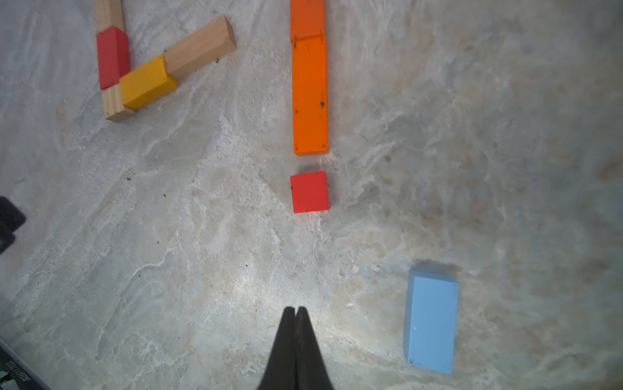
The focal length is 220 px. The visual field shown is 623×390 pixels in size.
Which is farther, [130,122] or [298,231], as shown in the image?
[130,122]

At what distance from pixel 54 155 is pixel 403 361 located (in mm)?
455

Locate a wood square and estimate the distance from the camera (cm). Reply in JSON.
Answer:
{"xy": [116, 105], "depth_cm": 24.1}

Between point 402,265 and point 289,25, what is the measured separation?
228 millimetres

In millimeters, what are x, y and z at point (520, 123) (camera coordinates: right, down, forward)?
(167, -50, 162)

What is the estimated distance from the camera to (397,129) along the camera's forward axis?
18.3 cm

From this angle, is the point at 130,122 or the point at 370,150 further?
the point at 130,122

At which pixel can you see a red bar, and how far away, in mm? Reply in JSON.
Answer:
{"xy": [113, 57], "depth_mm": 244}

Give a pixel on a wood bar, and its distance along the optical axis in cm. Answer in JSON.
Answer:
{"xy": [202, 45], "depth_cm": 21.7}

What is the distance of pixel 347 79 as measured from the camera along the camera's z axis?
0.194 meters

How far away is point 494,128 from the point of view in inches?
6.53

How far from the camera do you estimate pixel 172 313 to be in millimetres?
234

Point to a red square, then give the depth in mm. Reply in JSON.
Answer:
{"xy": [309, 192], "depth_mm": 186}

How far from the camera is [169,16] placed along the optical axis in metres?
0.245

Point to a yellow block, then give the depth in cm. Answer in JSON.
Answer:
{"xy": [147, 83], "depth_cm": 23.0}

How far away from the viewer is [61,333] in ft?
0.900

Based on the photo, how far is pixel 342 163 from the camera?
19.4cm

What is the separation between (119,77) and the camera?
0.792 ft

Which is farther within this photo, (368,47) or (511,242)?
(368,47)

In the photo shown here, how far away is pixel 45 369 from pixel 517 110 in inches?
22.45

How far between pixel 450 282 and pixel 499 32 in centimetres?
18.1

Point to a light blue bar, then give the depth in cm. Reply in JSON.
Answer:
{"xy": [431, 320], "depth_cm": 16.0}

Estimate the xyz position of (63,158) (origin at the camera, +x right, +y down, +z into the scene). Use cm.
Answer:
(-30.3, -4.4, 28.1)
